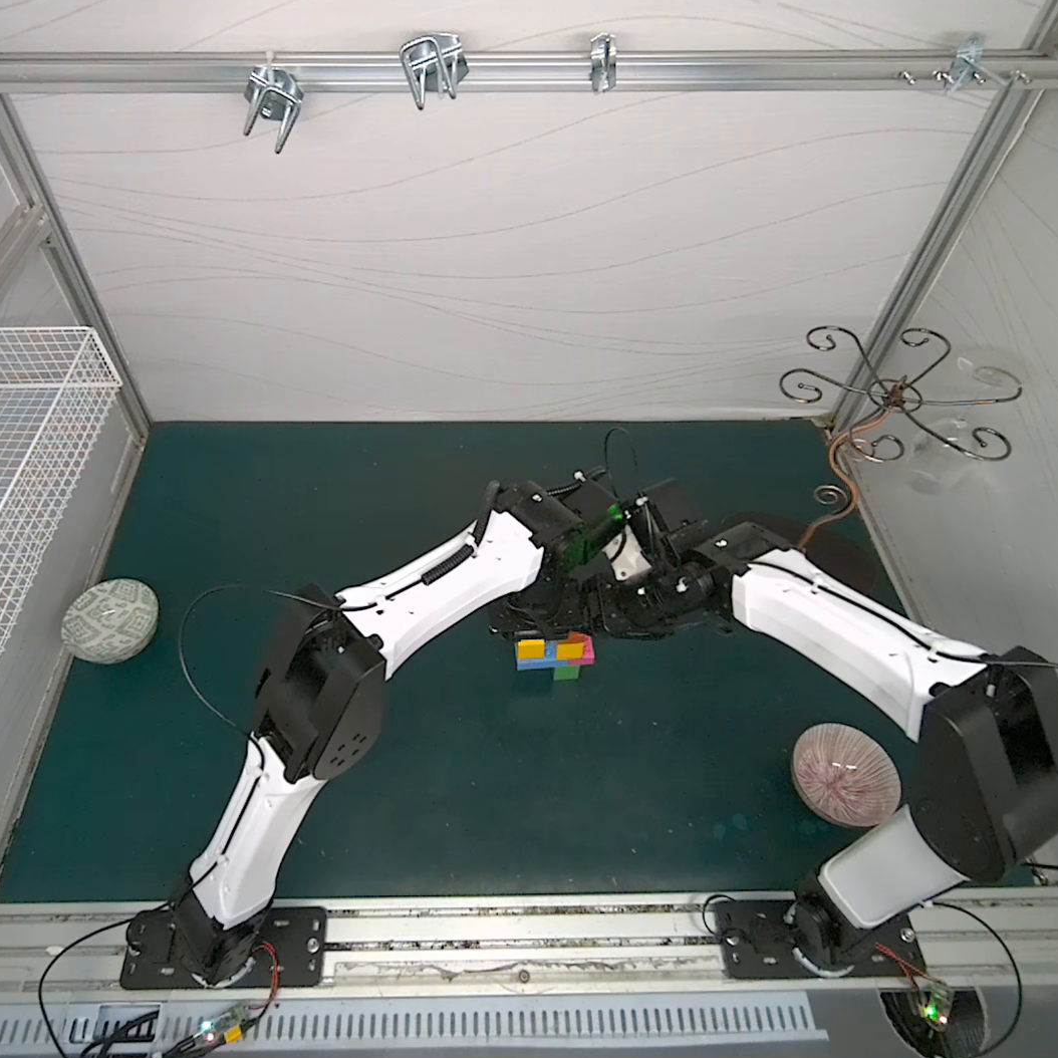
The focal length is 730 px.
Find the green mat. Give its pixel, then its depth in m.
(738, 761), 0.842 m
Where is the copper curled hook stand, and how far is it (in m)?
(884, 400), 0.825 m
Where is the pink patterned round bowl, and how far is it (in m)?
(847, 777), 0.847 m
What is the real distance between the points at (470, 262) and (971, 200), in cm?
65.4
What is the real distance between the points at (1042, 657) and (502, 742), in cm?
56.3
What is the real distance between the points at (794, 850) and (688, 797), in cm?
12.0
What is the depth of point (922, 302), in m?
1.063
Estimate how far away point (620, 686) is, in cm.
93.9
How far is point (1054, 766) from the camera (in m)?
0.471
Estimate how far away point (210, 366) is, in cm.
119.5
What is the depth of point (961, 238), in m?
0.980
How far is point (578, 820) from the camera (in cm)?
83.0
